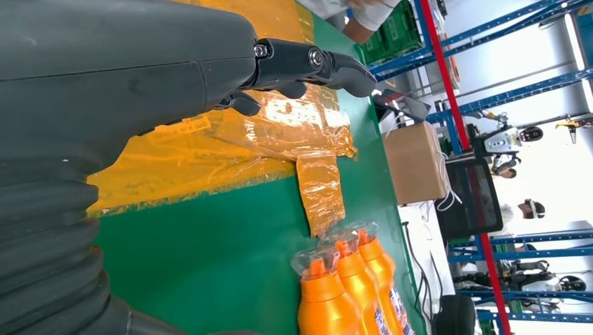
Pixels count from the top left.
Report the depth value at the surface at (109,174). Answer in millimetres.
222 mm
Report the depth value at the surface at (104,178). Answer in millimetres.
219 mm
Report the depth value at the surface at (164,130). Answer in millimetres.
265 mm
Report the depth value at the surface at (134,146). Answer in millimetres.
240 mm
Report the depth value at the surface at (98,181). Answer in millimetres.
215 mm
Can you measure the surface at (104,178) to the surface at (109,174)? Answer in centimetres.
0.4 cm
